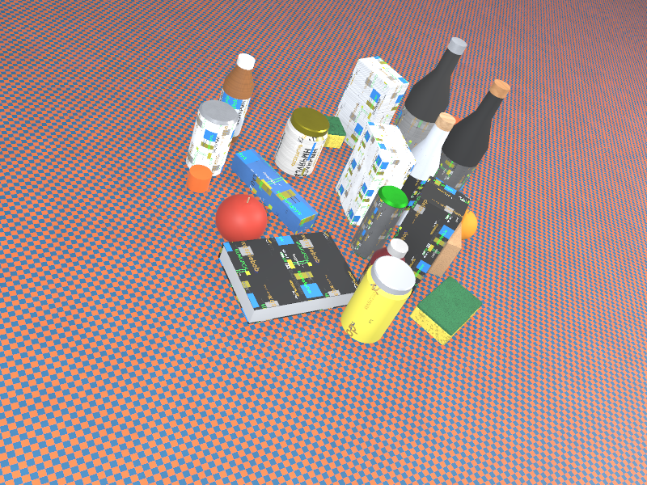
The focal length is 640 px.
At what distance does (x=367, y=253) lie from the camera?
110.8cm

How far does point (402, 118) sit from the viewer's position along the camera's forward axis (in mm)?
1241

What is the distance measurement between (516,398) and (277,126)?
690 millimetres

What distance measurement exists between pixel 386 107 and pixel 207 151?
0.39m

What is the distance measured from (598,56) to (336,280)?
1.73m

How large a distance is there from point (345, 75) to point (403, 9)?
55.1cm

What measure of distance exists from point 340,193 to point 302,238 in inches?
7.59

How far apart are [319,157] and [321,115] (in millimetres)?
121

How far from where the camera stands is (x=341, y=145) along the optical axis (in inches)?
52.78

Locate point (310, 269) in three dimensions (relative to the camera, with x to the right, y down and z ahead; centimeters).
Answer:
(-2.1, 4.2, 100.9)

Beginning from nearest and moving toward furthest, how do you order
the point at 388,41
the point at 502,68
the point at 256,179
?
the point at 256,179 → the point at 388,41 → the point at 502,68

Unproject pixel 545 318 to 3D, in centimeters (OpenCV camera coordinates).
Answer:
(40.6, 13.8, 117.9)

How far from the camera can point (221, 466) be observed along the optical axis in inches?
30.63

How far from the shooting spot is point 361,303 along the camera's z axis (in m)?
0.94

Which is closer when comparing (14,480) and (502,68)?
(14,480)

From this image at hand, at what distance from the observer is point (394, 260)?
939 millimetres

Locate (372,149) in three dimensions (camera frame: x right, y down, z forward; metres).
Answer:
(0.084, -0.159, 1.104)

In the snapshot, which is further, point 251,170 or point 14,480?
point 251,170

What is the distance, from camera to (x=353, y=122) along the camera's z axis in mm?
1321

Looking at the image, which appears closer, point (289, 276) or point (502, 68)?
point (289, 276)

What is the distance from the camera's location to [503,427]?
3.177 ft

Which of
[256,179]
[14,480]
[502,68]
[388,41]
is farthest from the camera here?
[502,68]

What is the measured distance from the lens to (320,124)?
1163 mm
